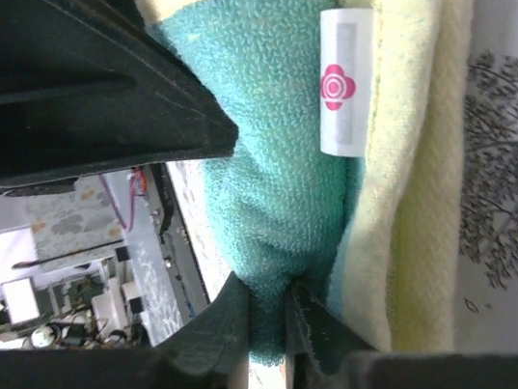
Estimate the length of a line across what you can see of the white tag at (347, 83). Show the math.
Actual span ≈ 1.1 cm
Edge pixels: (320, 83), (370, 83)
Span in the image = 370 - 320 = 50 px
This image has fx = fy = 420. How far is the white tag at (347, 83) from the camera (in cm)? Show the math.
Depth = focal length * actual span / span in the image = 420 * 1.1 / 50 = 9.2 cm
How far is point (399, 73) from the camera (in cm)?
8.5
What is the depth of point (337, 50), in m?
0.090
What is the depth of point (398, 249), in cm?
10.0
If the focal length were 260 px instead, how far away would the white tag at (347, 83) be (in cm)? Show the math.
Depth = focal length * actual span / span in the image = 260 * 1.1 / 50 = 5.7 cm
